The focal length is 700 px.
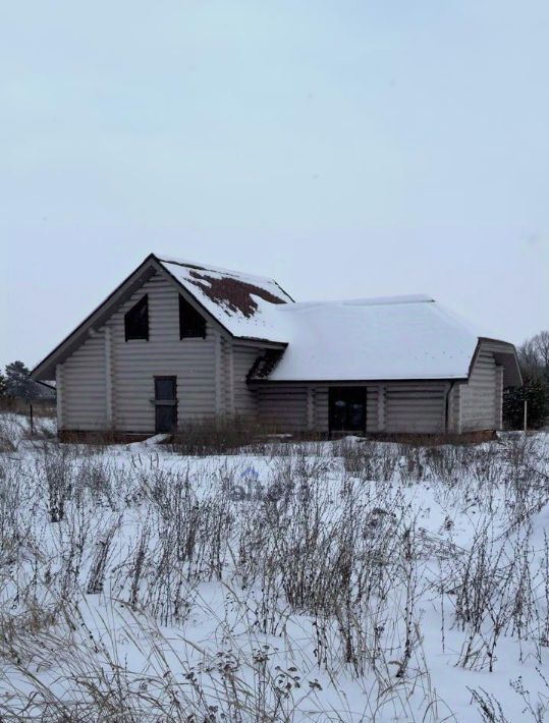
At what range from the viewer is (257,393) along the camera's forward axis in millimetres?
22438

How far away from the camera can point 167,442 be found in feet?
66.9

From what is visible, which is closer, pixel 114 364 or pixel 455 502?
pixel 455 502

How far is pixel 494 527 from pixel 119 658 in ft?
16.7

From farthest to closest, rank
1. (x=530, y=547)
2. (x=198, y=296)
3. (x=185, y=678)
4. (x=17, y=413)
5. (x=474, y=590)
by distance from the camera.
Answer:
(x=17, y=413) > (x=198, y=296) > (x=530, y=547) > (x=474, y=590) > (x=185, y=678)

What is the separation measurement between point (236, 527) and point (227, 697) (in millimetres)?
3824

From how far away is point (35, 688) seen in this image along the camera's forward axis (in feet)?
13.4

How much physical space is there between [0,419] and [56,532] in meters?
19.8

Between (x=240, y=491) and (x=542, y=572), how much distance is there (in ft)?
14.1

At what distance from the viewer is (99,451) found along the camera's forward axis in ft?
52.4

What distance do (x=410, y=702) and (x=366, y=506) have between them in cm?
430

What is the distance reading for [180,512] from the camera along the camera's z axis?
297 inches

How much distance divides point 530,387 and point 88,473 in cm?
2786

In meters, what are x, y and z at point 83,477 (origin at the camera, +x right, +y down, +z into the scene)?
(-2.89, 1.74, 10.50)

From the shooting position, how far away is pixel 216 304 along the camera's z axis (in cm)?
2103

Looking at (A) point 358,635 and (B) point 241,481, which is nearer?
(A) point 358,635

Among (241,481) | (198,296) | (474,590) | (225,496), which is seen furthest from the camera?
(198,296)

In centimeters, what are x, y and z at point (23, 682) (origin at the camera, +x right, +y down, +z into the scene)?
(-149, 192, 415)

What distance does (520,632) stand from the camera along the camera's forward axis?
5.11 meters

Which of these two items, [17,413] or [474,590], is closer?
[474,590]

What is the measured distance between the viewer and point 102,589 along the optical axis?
5.73 meters

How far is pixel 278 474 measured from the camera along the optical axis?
36.8 ft

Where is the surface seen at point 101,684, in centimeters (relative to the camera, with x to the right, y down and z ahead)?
(-98, 182, 392)
